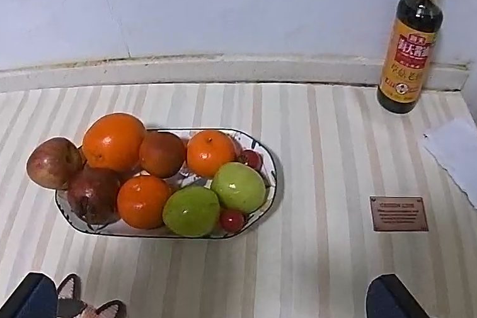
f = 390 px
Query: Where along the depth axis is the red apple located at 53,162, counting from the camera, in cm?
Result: About 42.4 cm.
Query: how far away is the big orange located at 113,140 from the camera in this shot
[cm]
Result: It's roughly 44.9 cm from the lens.
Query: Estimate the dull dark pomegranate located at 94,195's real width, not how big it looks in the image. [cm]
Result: 5.8 cm
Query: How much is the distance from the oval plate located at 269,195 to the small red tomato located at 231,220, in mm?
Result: ~59 mm
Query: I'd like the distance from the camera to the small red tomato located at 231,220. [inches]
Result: Close to 16.2 in.
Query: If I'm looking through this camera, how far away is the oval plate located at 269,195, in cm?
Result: Estimated at 44.2 cm.
